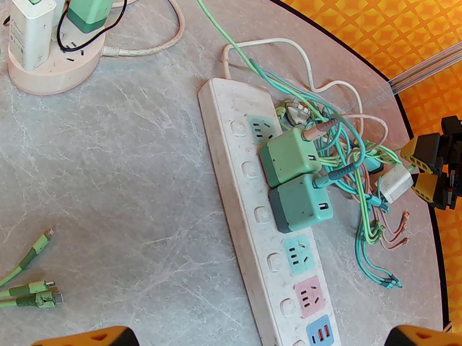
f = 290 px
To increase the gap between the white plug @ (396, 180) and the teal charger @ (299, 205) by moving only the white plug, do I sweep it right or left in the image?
right

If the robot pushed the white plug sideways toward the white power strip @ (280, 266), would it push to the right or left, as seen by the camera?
left

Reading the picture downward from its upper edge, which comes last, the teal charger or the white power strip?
the white power strip

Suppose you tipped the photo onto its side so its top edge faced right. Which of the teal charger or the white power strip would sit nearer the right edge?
the teal charger

